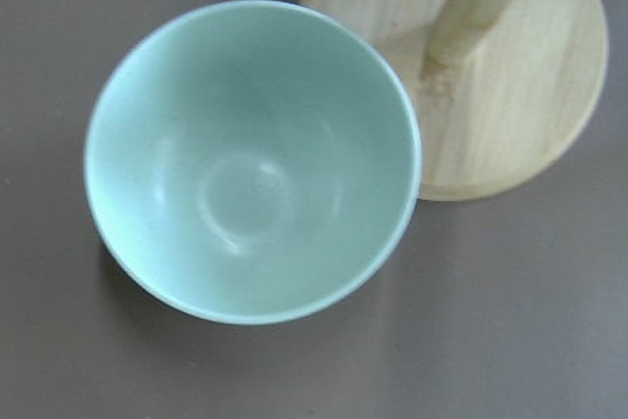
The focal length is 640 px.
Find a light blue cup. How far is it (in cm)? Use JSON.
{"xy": [253, 150], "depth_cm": 31.2}
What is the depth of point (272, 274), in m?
0.297
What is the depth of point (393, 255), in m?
0.311
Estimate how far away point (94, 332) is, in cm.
31.2
